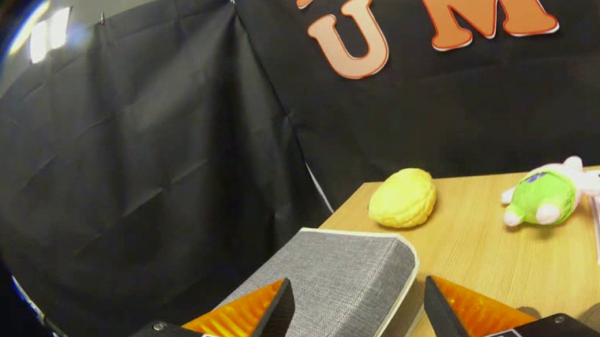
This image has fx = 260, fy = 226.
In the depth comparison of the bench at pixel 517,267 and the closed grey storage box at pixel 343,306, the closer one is the closed grey storage box.
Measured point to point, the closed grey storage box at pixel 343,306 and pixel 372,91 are 760 mm apart.
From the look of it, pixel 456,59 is 536 mm from the camera.
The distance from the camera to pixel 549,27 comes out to 287 mm.
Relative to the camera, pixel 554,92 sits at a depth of 365 mm.
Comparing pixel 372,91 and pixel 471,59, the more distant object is pixel 372,91.
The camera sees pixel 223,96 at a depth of 1029 mm.
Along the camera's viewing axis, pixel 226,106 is 1037 mm out.
